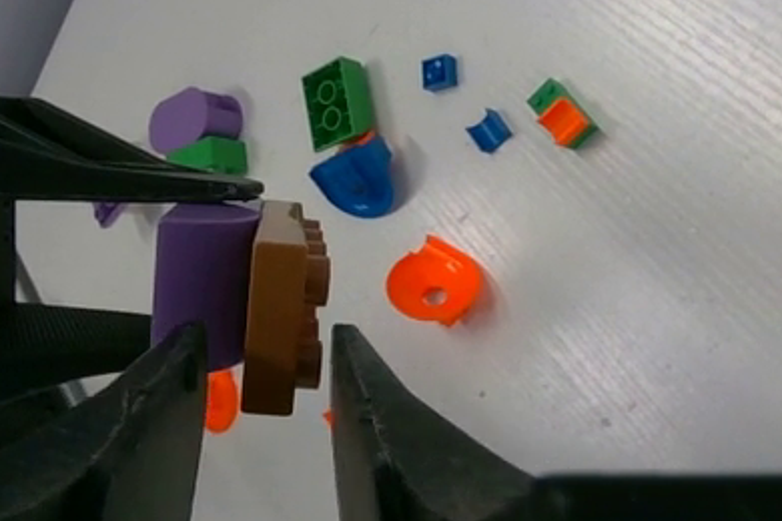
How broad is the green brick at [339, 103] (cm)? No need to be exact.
4cm.
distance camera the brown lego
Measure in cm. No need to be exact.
14cm.
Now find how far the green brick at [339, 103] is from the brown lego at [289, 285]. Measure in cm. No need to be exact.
33cm.
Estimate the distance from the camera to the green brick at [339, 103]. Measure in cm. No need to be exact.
45cm.
